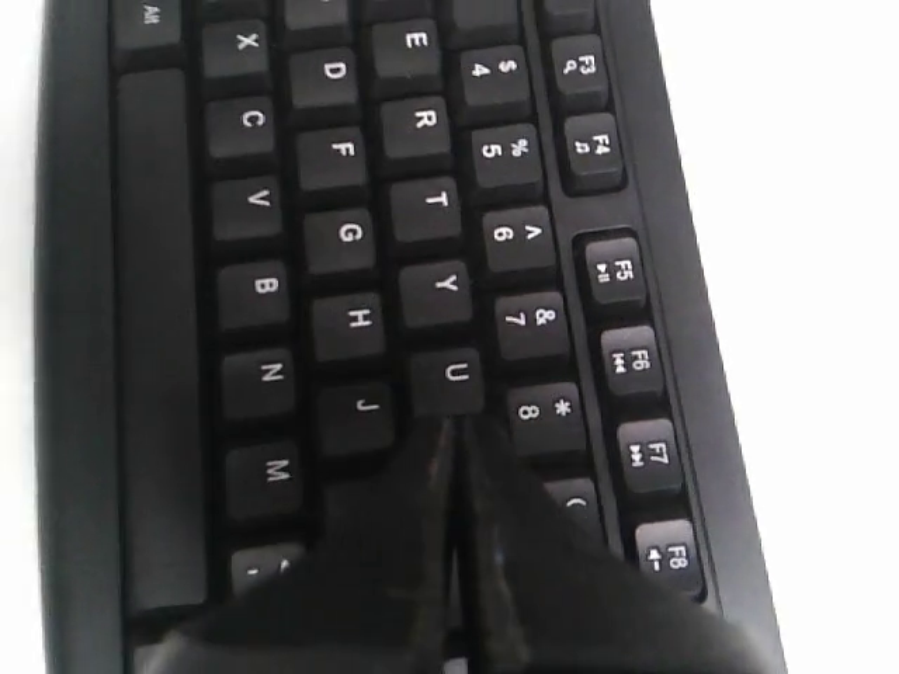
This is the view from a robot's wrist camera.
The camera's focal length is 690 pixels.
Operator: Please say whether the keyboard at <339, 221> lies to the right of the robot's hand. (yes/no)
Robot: no
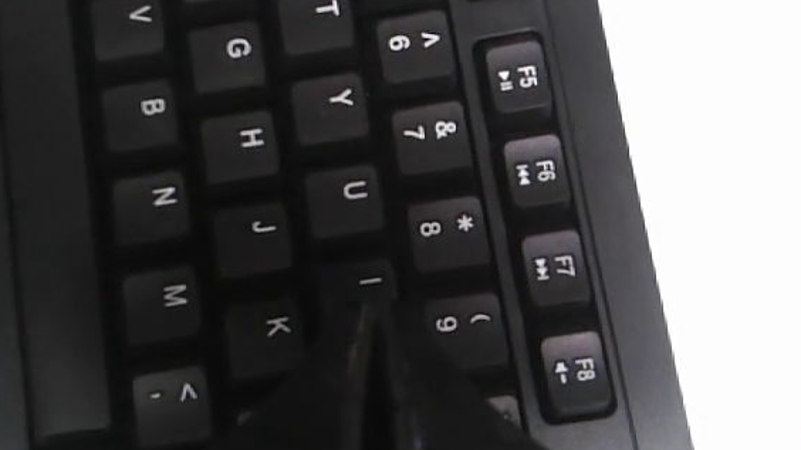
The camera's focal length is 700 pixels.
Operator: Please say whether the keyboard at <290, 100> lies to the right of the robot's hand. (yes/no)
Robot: no
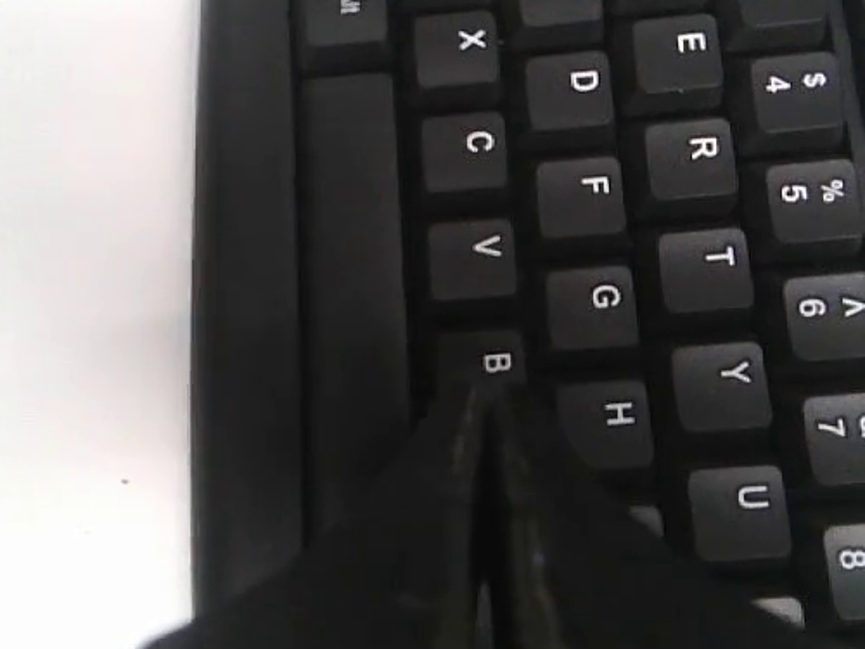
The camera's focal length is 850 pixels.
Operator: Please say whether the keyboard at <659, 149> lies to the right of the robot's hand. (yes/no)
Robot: yes
